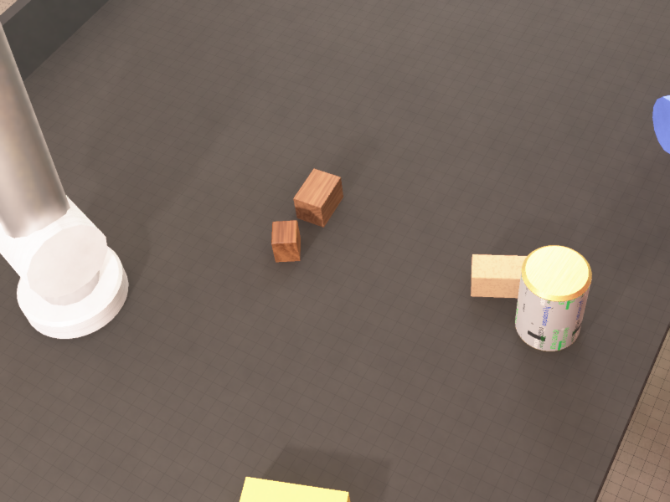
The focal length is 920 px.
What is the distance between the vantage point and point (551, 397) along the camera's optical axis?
1020mm

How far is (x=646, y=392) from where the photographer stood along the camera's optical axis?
6.016 ft

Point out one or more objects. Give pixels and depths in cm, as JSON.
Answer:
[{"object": "box", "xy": [496, 275], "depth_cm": 107.6}, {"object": "can", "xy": [552, 297], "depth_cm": 97.0}, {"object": "block", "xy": [318, 197], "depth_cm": 117.2}]

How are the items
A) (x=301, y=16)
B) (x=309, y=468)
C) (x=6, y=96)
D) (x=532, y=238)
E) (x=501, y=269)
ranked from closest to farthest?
(x=6, y=96) → (x=309, y=468) → (x=501, y=269) → (x=532, y=238) → (x=301, y=16)

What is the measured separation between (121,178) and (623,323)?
687 mm

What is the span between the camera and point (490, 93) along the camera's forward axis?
51.79 inches

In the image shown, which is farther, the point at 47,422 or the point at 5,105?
the point at 47,422

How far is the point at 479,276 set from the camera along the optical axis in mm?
1078

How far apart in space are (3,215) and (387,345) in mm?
450

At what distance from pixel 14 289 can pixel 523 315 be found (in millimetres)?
636

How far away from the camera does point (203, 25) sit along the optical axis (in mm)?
1464

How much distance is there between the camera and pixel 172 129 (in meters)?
1.328

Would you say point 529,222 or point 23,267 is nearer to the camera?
point 23,267

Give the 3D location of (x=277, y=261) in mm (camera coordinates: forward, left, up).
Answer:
(1164, 72, -13)

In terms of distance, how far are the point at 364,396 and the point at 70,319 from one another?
36.2 centimetres

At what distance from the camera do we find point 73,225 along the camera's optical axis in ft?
3.319

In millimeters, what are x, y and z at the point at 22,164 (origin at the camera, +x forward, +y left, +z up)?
(935, 316, 88)

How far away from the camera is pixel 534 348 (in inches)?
41.69
